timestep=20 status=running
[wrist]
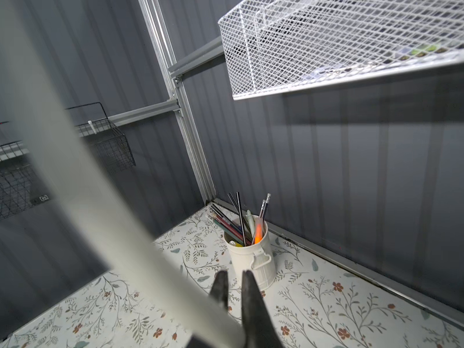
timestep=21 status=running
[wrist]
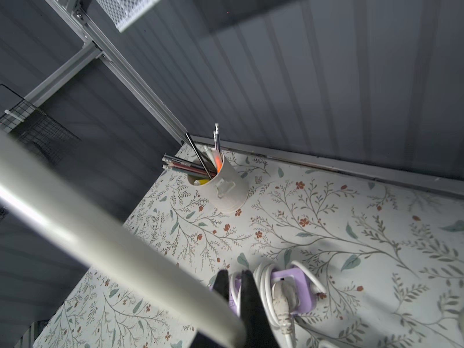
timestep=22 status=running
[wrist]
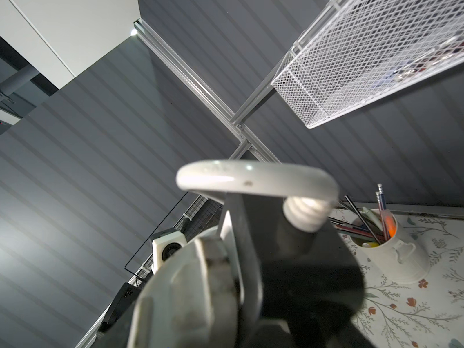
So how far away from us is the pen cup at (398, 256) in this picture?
The pen cup at (398, 256) sits about 35.2 cm away.

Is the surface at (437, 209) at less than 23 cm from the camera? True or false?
false

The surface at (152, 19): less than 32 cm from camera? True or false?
false

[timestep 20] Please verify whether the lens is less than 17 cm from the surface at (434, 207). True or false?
false

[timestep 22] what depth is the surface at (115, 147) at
65.6 cm, roughly.

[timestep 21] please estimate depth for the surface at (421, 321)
21.9 cm, roughly.

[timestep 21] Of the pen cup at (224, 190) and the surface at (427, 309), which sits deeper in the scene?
The more distant is the pen cup at (224, 190).

